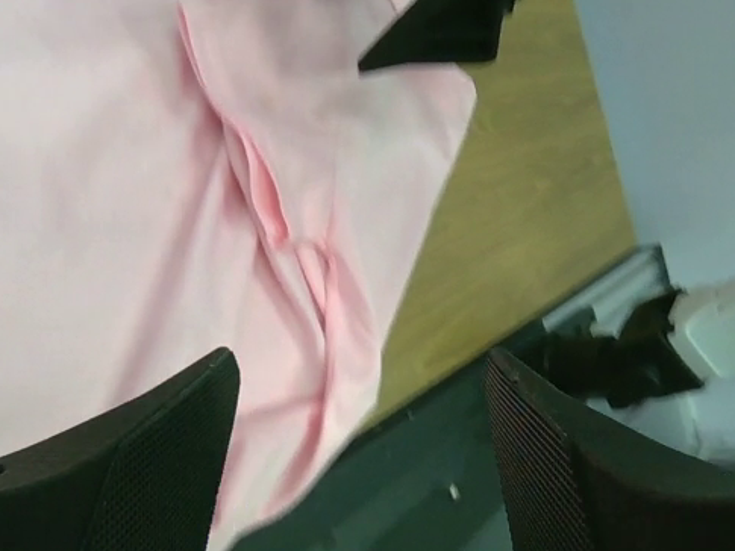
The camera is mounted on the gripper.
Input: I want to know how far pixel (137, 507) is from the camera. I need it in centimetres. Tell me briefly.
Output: Looking through the camera, pixel (137, 507) is about 9.1 cm away.
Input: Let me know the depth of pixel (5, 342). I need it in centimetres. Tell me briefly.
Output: In camera coordinates, pixel (5, 342) has a depth of 28.1 cm.
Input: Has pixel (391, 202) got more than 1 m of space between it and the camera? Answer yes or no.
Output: No.
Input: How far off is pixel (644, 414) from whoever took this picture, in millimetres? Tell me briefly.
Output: From the viewpoint of this photo, pixel (644, 414) is 711 mm away.
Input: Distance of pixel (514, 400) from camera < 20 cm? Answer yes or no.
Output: Yes.
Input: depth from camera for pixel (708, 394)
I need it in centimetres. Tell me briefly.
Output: Pixel (708, 394) sits 78.0 cm from the camera.
